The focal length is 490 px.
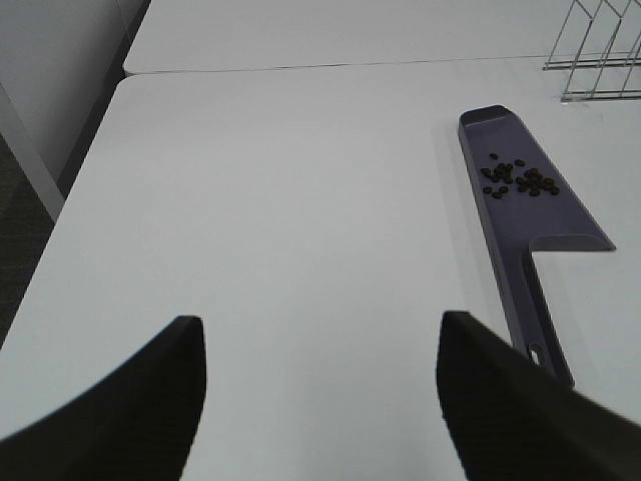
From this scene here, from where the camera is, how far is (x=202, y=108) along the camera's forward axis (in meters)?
0.64

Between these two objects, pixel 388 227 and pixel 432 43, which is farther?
pixel 432 43

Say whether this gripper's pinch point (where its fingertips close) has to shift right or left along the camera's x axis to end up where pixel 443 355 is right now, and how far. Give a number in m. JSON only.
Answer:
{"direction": "right", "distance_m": 0.029}

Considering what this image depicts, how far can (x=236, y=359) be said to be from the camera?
0.40 metres

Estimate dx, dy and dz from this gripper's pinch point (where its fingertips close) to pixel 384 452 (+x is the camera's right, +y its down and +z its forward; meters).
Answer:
(0.045, 0.130, 0.225)

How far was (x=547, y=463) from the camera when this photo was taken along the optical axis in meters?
0.07

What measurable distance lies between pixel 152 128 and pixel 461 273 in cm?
40.4

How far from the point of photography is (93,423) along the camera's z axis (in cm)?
7.3

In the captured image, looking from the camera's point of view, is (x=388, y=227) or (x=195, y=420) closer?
(x=195, y=420)

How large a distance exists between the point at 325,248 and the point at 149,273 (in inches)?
6.51

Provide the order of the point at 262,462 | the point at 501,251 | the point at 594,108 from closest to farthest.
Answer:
the point at 262,462
the point at 501,251
the point at 594,108

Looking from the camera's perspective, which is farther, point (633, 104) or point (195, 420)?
point (633, 104)

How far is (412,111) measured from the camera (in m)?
0.62

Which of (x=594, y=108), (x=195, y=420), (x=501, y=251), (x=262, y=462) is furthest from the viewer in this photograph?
(x=594, y=108)

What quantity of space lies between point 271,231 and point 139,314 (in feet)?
0.47

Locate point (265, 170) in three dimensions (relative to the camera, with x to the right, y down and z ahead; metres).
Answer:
(-0.059, -0.054, 0.554)

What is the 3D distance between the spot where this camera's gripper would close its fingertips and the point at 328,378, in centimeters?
27.9

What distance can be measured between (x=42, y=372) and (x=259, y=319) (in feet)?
0.58

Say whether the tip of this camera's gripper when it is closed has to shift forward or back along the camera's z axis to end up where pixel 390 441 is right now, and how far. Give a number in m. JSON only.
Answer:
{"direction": "forward", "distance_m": 0.229}

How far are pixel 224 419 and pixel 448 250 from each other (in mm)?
247

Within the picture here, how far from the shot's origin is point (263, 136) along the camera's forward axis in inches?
23.43

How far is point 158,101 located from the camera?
650 mm

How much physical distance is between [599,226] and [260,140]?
37.0 centimetres

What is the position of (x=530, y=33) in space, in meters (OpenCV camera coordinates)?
(0.313, -0.273, 0.737)

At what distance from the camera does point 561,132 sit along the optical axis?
0.58 metres

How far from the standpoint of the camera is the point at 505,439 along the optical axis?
3.32 inches

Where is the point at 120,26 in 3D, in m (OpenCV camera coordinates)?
(-0.326, -0.316, 0.821)
